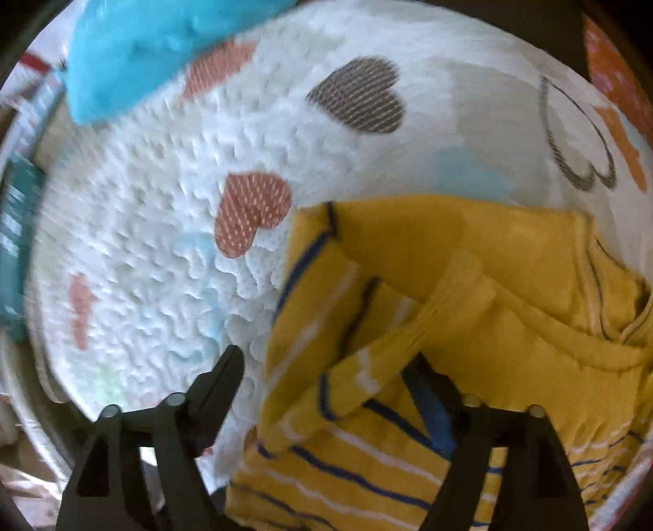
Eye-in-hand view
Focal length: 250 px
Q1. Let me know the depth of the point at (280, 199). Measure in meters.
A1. 0.154

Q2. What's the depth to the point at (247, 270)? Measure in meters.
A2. 0.156

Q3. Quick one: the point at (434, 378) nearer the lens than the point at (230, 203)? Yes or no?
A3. Yes

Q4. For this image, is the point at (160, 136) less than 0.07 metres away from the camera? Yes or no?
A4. No

